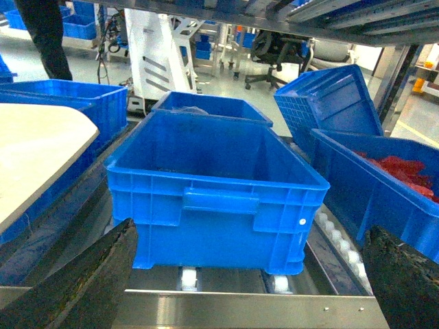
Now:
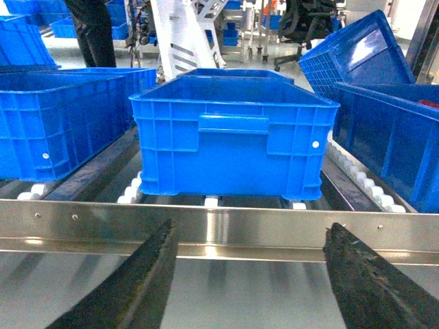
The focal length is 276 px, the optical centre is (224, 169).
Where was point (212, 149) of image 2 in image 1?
[195, 223]
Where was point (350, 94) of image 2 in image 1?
[327, 146]
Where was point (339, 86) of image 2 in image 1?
[317, 136]
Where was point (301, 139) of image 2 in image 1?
[289, 217]
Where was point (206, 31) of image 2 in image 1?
[180, 47]
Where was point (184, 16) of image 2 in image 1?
[158, 30]
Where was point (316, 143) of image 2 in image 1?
[303, 220]
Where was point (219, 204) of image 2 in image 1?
[197, 276]
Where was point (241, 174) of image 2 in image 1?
[224, 248]
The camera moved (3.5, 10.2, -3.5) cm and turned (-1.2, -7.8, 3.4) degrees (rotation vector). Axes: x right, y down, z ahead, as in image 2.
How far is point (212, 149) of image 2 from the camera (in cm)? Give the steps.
Same point in image 1: (195, 223)
Lens distortion: small
With the camera's turn undone = (195, 223) rotated by (1.2, 7.8, -3.4) degrees = (236, 217)
Parallax in y = 217 - 149 = 68 px
Pixels from centre = 217 - 169 = 48 px
Depth = (focal length * move down - pixels from centre * move ahead) / parallax = (276 * 10.2 - 48 * (-3.5)) / 68 = (2815.2 - (-168)) / 68 = 2983.2 / 68 = 43.9 cm
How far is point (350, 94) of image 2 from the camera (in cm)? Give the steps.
Same point in image 1: (327, 146)
Lens distortion: small
With the camera's turn undone = (327, 146) rotated by (1.2, 7.8, -3.4) degrees = (371, 131)
Parallax in y = 131 - 94 = 37 px
Pixels from centre = 131 - 169 = -38 px
Depth = (focal length * move down - pixels from centre * move ahead) / parallax = (276 * 10.2 - (-38) * (-3.5)) / 37 = (2815.2 - 133) / 37 = 2682.2 / 37 = 72.5 cm
